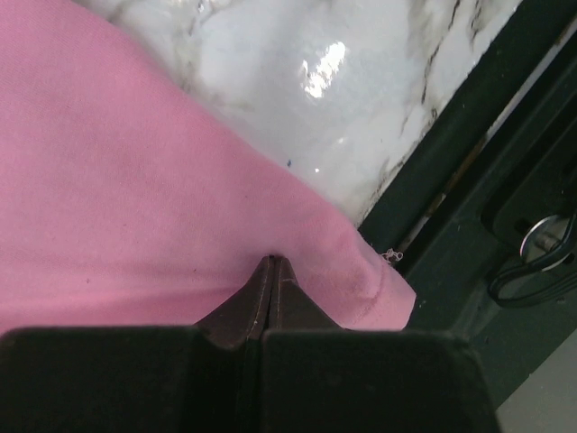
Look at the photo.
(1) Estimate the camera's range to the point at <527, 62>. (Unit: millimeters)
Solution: about 140 millimeters
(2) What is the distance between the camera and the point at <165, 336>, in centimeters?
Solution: about 3.3 centimeters
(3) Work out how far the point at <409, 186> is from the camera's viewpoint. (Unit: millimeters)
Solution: about 151 millimeters
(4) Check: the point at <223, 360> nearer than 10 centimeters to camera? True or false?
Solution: true
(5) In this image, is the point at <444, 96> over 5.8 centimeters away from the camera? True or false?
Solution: true
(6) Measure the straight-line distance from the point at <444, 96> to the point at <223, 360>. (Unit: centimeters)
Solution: about 13.3 centimeters
